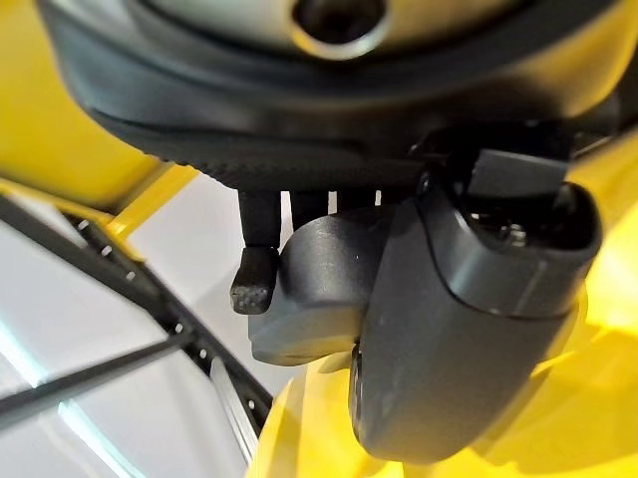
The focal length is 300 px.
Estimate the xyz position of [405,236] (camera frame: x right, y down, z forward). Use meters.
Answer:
(0.016, -0.003, 0.069)

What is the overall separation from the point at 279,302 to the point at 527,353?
0.08 metres

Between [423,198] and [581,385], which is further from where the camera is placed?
[581,385]

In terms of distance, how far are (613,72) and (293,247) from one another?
89 millimetres

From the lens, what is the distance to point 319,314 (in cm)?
9.9

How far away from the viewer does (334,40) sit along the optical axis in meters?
0.05

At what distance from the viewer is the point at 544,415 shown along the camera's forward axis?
0.11 meters

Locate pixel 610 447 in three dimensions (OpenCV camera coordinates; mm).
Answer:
(87, 62, 95)

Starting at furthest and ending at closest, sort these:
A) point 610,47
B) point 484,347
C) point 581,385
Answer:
point 581,385
point 484,347
point 610,47

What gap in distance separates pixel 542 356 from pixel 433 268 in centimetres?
3.3

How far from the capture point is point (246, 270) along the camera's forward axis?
117 millimetres

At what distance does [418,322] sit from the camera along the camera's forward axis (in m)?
0.07

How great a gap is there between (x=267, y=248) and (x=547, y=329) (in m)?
0.10

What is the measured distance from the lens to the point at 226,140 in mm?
61

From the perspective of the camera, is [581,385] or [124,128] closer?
[124,128]

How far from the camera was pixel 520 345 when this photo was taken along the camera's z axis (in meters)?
0.06

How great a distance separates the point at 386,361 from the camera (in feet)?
0.26

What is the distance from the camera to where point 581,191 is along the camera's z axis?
0.202ft

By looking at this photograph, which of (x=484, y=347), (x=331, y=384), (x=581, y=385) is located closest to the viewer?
(x=484, y=347)

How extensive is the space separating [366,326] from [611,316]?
0.10 m

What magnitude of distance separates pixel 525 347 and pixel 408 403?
33 millimetres

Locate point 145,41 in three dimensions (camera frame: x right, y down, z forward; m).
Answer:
(-0.029, -0.033, 0.047)

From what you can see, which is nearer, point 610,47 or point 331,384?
point 610,47
